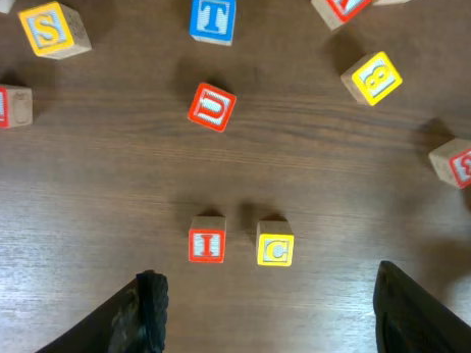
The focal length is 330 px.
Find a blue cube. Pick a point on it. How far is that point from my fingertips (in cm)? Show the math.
Where the fingertips would meet: at (256, 287), depth ≈ 9.5 cm
Blue cube: at (214, 5), depth ≈ 23.8 cm
Forward = object depth - fingertip depth = 23.8 - 9.5 = 14.3 cm
Right of the fingertips ≈ -3.1 cm
Down from the fingertips ≈ -15.2 cm
Straight-line distance = √(forward² + right² + down²) = √(14.3² + (-3.1)² + (-15.2)²) = 21.1 cm
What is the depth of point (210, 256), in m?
0.286
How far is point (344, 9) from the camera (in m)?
0.242
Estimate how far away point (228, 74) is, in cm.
27.9
